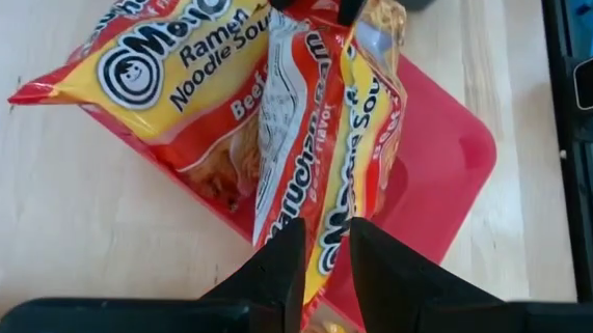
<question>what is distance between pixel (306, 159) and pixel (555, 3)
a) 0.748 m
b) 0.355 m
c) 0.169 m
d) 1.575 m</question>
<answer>b)</answer>
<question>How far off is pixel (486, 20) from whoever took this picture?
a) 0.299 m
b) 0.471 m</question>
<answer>a)</answer>
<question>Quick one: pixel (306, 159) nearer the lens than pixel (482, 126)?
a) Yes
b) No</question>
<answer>a)</answer>
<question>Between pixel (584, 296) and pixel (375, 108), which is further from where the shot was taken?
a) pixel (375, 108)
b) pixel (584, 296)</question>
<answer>b)</answer>
